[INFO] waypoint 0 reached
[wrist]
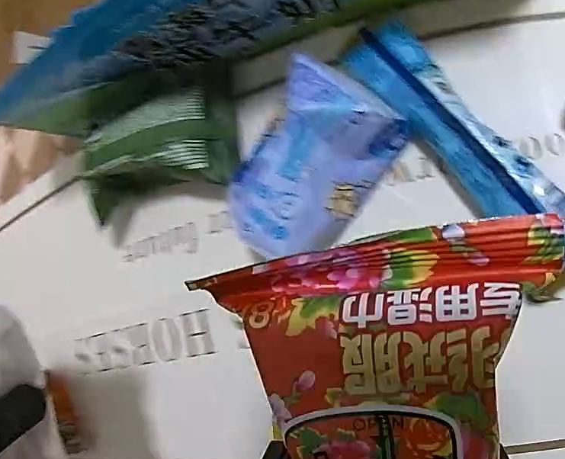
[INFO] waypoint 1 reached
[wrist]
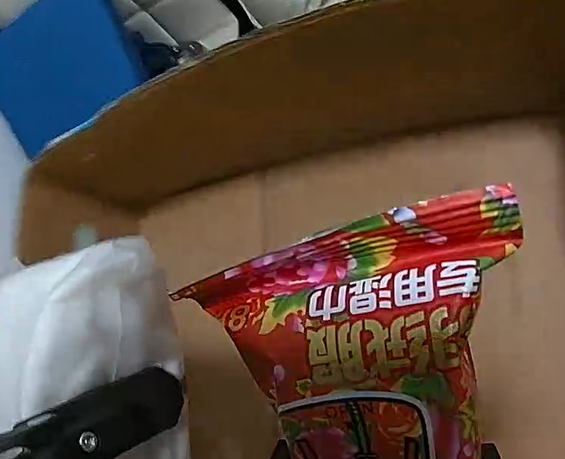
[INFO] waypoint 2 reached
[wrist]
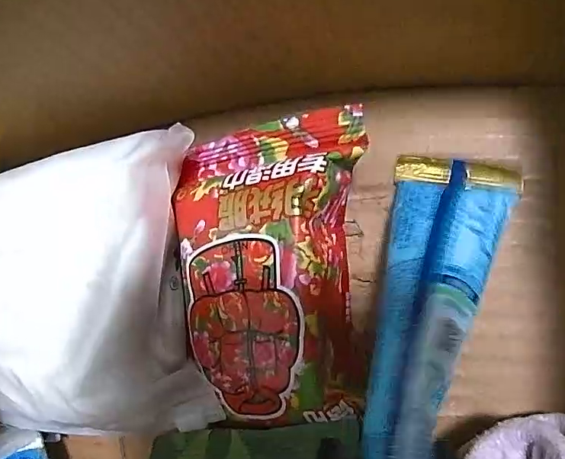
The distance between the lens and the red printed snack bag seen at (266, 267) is 13 centimeters.
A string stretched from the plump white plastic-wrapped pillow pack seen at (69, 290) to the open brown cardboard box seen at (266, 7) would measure 9 centimeters.
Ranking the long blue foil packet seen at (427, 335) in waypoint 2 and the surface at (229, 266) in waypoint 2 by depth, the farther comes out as the surface at (229, 266) in waypoint 2.
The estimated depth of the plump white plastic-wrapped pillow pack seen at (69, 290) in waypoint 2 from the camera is 13 centimeters.
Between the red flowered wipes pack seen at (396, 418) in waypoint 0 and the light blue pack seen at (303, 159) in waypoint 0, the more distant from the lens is the light blue pack.
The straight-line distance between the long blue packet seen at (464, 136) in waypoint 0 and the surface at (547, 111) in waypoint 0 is 3 centimeters.
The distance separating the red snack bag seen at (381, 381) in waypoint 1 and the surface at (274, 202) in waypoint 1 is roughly 19 centimeters.
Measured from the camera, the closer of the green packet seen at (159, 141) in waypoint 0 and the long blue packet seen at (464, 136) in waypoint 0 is the long blue packet.
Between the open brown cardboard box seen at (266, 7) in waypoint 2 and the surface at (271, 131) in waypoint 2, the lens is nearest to the open brown cardboard box seen at (266, 7) in waypoint 2.
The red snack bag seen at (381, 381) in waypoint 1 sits 8 centimeters from the camera.
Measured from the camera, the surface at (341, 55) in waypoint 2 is 13 centimeters away.
